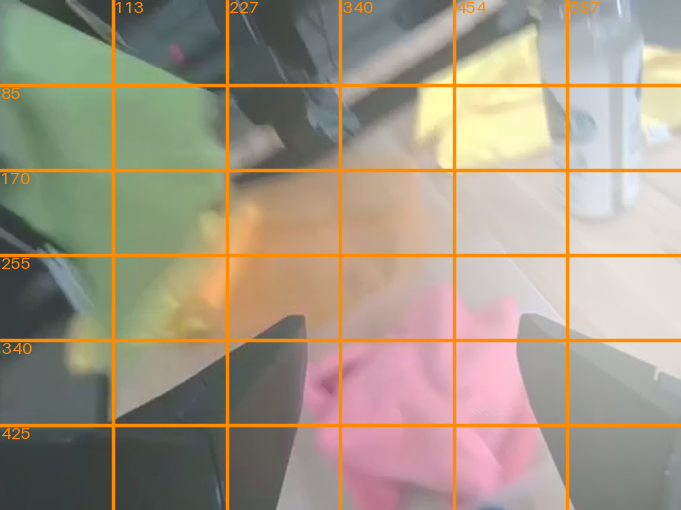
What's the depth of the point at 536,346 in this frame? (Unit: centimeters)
Roughly 9.3 centimetres.

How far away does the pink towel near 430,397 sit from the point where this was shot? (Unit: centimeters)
Roughly 30.7 centimetres.

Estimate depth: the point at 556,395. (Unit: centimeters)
Roughly 8.5 centimetres.

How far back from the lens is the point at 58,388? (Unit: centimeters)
Roughly 63.5 centimetres.

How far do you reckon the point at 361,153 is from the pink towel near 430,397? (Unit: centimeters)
Roughly 43.6 centimetres.

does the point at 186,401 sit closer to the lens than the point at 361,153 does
Yes.

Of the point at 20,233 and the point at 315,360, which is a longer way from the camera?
The point at 20,233.

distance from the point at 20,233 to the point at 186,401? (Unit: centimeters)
Roughly 68.9 centimetres.

